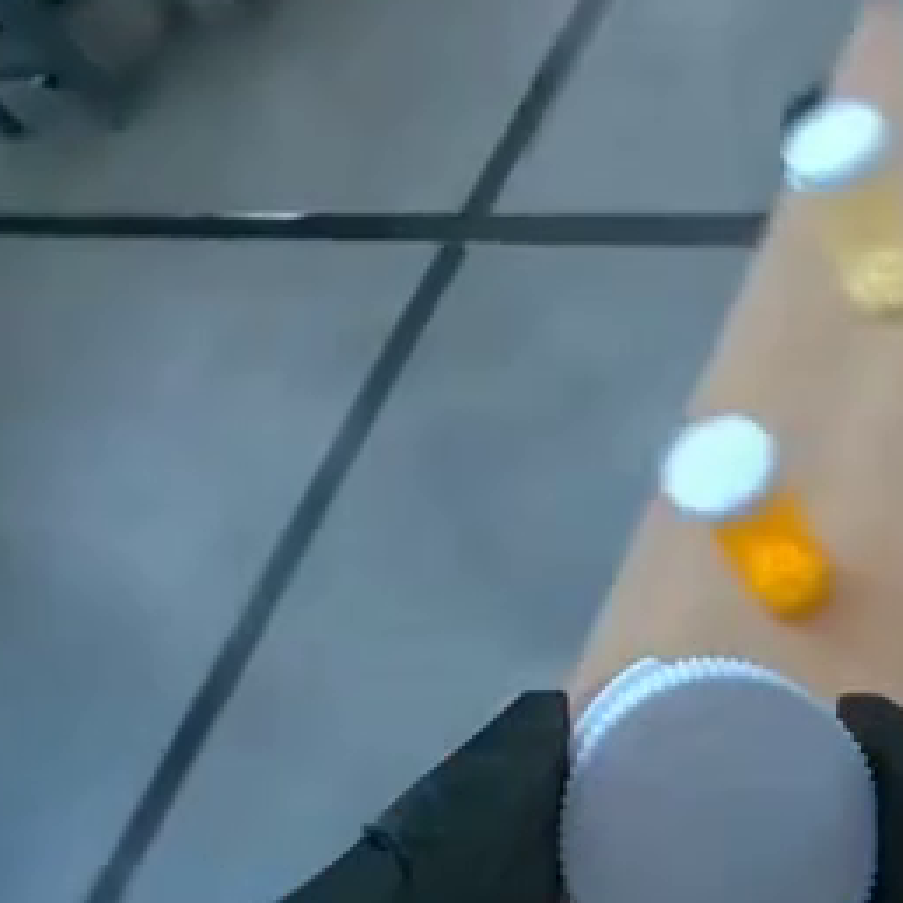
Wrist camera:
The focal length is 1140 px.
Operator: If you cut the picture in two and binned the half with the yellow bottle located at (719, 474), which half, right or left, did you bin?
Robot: right
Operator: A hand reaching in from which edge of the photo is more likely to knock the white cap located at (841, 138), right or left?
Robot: right
